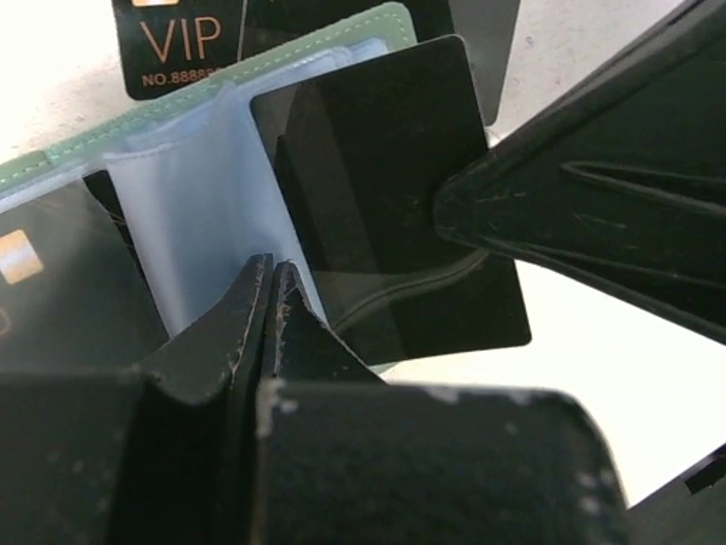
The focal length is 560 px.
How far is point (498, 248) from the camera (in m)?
0.129
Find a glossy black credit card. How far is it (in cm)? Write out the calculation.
Position in the image: (362, 140)
Endpoints: (354, 65), (422, 355)
Apparent size = sqrt((422 - 354)**2 + (355 - 65)**2) = 298 px
Actual size ~ 7.8 cm
Depth = focal length * actual size / apparent size = 560 * 7.8 / 298 = 14.7 cm
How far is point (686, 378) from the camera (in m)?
0.237
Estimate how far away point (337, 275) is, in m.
0.149
